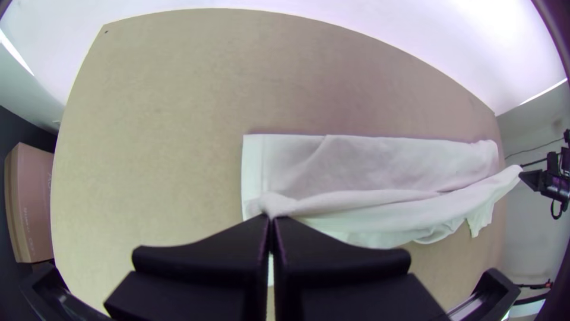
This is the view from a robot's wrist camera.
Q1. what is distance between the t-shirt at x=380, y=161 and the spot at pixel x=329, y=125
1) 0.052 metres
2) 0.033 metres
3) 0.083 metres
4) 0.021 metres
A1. 3) 0.083 metres

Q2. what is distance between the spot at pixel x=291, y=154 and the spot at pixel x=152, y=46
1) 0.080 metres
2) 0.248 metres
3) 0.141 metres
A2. 2) 0.248 metres

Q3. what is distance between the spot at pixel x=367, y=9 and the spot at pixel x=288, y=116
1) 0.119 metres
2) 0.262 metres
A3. 2) 0.262 metres

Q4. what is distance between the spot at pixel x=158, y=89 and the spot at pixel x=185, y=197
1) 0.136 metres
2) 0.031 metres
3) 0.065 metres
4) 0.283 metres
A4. 1) 0.136 metres

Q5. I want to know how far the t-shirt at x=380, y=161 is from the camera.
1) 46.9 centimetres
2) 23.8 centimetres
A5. 2) 23.8 centimetres

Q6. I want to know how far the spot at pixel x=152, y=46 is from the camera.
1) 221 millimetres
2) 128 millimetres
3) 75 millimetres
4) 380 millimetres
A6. 1) 221 millimetres

